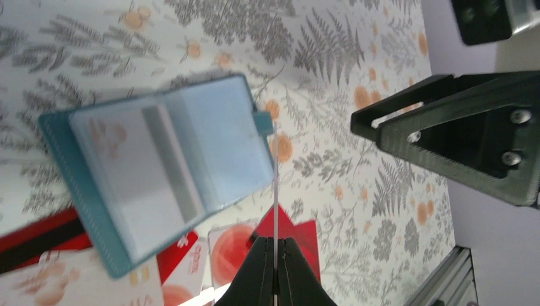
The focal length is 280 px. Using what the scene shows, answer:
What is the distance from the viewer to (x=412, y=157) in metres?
0.154

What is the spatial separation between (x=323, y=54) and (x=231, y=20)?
133 millimetres

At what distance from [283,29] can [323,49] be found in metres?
0.067

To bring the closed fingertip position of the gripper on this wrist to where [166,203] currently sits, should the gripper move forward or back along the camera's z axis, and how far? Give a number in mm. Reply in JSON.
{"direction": "forward", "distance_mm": 91}

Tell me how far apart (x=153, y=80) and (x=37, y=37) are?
0.067 metres

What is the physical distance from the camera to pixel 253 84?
26.3 centimetres

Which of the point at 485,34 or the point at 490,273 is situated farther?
the point at 490,273

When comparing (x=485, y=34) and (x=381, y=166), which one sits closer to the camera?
(x=485, y=34)

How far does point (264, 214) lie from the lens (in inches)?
10.19

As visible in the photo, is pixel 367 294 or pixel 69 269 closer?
pixel 69 269

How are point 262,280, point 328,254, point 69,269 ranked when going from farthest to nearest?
point 328,254 > point 69,269 > point 262,280

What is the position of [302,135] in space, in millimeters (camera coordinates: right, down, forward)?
(34, -18, 302)

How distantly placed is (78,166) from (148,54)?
9.5 cm

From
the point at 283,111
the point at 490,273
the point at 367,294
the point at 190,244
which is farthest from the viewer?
the point at 490,273

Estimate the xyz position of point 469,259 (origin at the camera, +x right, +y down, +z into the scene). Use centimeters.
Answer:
(46.0, 24.8, 63.2)

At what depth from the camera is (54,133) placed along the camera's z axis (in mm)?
147

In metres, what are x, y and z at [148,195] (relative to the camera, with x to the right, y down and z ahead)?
(-0.080, 0.028, 0.178)

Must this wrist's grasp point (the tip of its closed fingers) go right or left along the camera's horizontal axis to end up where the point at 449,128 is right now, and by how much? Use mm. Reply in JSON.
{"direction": "right", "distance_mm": 122}

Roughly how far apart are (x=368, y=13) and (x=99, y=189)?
0.432 metres

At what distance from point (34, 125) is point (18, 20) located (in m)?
0.060

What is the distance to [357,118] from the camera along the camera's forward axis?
7.43 inches

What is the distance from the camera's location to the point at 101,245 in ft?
0.518

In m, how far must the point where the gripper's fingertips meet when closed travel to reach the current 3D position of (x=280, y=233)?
0.179

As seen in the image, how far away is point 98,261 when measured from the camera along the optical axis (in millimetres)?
167

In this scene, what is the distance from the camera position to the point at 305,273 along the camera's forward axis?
0.067m

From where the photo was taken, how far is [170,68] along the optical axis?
0.211m

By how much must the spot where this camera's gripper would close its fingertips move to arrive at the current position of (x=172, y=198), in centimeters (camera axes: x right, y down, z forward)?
(-7.0, -0.2, 9.5)
